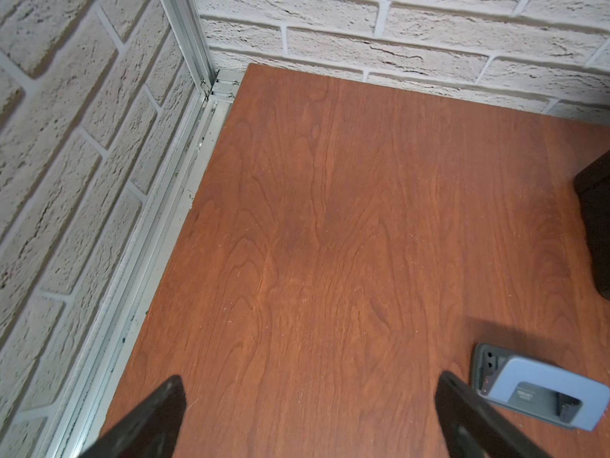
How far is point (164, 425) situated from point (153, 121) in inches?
15.92

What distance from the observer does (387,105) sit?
0.452 m

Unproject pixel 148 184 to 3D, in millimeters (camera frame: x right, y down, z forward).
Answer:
(-235, -63, 397)

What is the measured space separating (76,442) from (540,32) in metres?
0.779

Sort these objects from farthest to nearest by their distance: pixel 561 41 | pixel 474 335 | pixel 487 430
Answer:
1. pixel 561 41
2. pixel 474 335
3. pixel 487 430

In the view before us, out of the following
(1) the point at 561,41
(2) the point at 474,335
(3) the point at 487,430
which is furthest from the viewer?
(1) the point at 561,41

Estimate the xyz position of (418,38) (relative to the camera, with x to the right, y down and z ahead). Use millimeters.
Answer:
(175, -273, 397)

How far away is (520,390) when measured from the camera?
0.854ft

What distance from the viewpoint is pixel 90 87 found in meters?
0.281

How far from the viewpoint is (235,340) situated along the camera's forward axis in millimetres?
307

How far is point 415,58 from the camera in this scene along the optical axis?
42.1 cm

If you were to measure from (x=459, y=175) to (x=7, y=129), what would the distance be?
0.512m

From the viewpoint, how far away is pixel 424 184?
1.278 ft

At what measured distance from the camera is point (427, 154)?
0.411m

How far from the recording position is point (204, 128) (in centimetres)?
45.9

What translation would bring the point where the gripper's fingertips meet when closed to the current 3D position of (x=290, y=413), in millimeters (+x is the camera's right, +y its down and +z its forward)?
(-19, 136, 184)

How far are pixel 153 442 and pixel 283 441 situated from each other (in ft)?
0.812

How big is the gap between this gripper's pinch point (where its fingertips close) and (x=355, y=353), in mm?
230

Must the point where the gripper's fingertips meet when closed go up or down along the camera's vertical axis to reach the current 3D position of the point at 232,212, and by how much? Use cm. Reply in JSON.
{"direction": "up", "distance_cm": 7.5}

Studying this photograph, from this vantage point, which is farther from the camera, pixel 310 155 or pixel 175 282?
pixel 310 155

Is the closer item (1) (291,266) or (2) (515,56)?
(1) (291,266)

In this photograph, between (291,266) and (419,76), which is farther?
(419,76)

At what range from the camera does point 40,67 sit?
0.767 ft

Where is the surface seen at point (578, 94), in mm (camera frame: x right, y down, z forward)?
(447, -206, 410)

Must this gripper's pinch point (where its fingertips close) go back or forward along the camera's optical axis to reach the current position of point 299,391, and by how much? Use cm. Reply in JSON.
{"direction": "forward", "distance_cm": 19.1}

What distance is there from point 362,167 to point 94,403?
0.458 m

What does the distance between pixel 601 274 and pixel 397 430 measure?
32.3 cm
